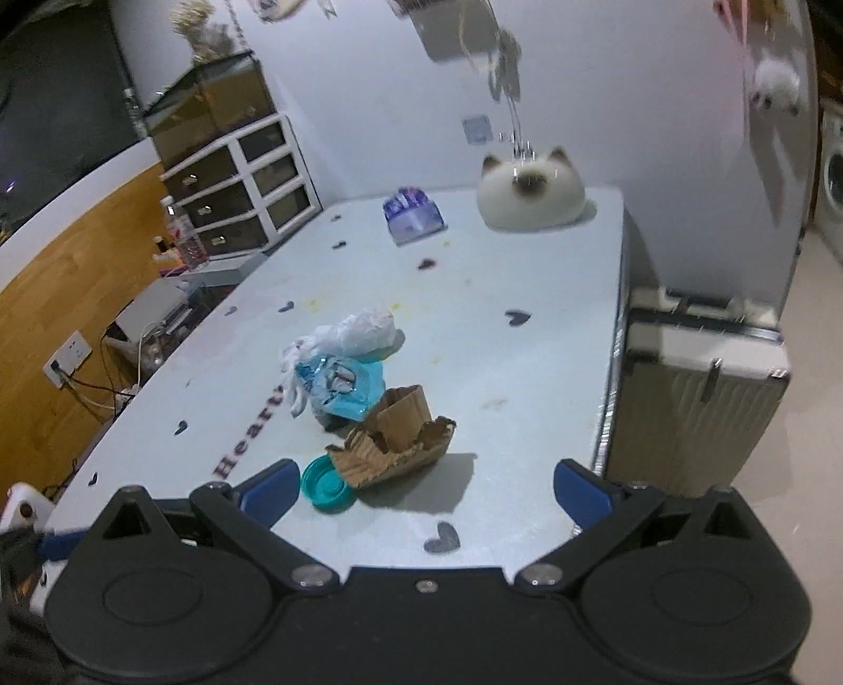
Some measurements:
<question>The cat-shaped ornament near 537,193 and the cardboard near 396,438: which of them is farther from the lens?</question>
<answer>The cat-shaped ornament is farther.</answer>
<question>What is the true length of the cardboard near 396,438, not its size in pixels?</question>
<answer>Roughly 89 mm.</answer>
